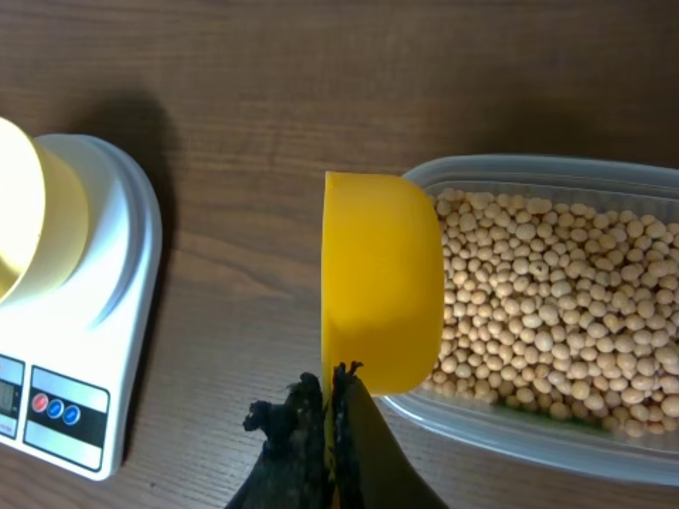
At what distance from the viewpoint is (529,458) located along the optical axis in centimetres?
18.3

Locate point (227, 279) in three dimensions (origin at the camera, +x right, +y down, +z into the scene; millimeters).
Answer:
(-74, 16, 296)

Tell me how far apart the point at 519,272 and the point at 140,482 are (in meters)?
0.269

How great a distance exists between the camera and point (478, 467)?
0.813ft

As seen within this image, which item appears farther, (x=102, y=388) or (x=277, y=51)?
(x=277, y=51)

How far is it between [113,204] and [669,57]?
32.5 cm

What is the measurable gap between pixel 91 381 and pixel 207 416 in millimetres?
79

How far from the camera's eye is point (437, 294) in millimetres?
117

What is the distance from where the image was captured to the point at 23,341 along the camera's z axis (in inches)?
11.85

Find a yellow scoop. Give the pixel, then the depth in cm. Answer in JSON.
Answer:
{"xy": [382, 283], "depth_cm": 11.2}

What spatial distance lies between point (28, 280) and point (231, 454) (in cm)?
15.6

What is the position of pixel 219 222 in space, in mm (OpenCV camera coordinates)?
(-80, -21, 302)

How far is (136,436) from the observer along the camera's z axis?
0.979 ft

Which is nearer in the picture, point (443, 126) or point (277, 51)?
point (443, 126)

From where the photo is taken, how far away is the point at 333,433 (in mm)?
77

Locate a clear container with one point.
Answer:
[658,441]

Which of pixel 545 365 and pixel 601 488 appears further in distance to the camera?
pixel 601 488

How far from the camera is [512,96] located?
0.878 ft

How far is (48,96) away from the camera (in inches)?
13.85

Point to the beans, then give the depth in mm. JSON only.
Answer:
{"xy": [573, 311], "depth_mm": 197}
